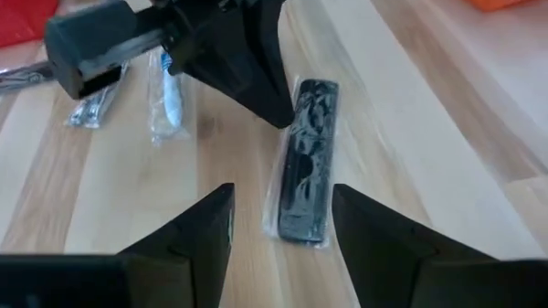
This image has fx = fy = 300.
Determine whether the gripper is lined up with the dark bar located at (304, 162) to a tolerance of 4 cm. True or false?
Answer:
True
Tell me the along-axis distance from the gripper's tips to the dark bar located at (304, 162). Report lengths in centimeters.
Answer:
Estimated 7.8 cm.
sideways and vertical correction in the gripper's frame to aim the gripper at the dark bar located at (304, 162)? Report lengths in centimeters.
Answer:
Move the gripper 2.0 cm to the right and 2.1 cm down.
